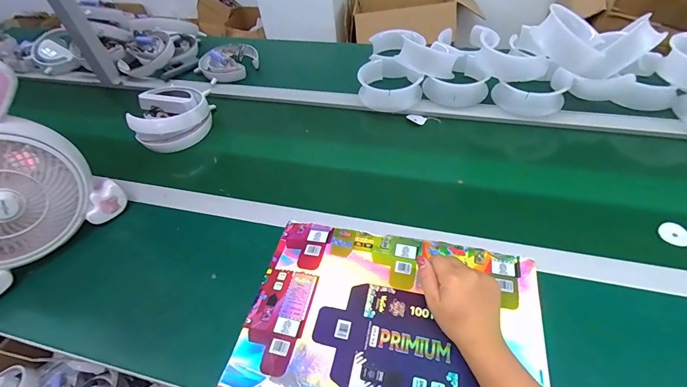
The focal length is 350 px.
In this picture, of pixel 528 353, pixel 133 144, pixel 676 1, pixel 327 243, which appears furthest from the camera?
pixel 676 1

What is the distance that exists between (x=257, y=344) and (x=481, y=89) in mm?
650

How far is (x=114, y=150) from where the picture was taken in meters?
0.902

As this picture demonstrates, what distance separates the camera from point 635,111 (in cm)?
71.3

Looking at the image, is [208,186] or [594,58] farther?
[208,186]

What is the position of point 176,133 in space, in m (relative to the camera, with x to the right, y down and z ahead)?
(-0.350, -0.125, 0.727)

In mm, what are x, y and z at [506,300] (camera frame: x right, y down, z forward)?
(214, 140, 455)

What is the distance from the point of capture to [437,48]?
794 mm

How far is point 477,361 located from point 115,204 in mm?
608

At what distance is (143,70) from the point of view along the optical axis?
94.4 centimetres

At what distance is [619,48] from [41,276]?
1.091 m

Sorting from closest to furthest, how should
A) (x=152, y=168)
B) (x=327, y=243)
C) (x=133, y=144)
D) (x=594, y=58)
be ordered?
1. (x=327, y=243)
2. (x=594, y=58)
3. (x=152, y=168)
4. (x=133, y=144)

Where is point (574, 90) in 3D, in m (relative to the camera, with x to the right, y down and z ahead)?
(0.469, -0.210, 0.705)

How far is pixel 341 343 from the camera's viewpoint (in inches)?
17.06

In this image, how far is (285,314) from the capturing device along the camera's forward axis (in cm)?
46.1

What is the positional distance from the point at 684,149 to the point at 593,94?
0.234 meters

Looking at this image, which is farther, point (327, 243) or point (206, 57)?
point (206, 57)

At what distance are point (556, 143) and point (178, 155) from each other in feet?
2.829

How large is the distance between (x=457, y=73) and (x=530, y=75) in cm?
15.2

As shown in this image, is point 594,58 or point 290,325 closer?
point 290,325

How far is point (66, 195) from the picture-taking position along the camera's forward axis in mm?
542

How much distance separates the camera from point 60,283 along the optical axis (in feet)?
1.837

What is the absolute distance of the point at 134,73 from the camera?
3.079ft
